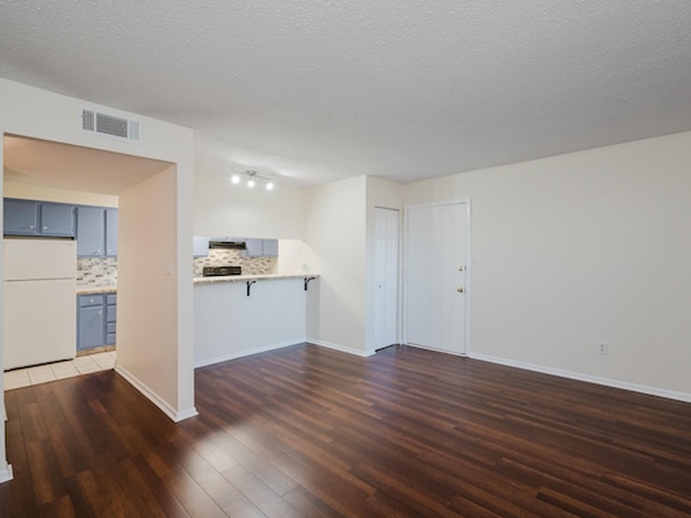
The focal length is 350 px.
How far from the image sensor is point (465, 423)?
2.78 m

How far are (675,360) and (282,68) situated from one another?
4.14 metres

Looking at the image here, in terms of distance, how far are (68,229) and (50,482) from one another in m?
3.75

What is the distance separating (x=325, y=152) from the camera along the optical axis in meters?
3.79

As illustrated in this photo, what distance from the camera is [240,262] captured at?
6694mm

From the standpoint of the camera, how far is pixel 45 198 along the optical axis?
15.7 ft

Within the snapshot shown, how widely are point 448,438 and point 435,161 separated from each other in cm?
297

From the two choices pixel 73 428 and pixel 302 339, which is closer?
pixel 73 428

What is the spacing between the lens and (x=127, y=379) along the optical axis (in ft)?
13.0

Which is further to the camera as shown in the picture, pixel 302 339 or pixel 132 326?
pixel 302 339

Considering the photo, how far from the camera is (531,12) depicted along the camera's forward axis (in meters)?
1.62

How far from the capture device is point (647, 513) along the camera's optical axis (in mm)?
1746

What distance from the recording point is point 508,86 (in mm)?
2313

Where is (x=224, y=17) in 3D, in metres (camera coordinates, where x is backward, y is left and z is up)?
(-1.71, 0.57, 1.13)

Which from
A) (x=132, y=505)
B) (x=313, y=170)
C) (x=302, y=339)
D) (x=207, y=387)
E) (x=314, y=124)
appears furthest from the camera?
(x=302, y=339)

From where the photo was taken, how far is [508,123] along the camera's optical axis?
2949mm

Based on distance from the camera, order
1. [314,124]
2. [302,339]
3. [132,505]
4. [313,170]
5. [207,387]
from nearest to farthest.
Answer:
[132,505], [314,124], [207,387], [313,170], [302,339]

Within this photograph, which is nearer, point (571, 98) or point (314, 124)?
point (571, 98)

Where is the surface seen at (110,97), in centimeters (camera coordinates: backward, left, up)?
(-255, 163, 112)

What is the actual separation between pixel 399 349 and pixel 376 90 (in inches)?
144

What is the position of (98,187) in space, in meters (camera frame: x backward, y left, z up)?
(-3.88, 2.63, 0.76)

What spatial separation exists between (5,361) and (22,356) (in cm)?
15

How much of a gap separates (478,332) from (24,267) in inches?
223
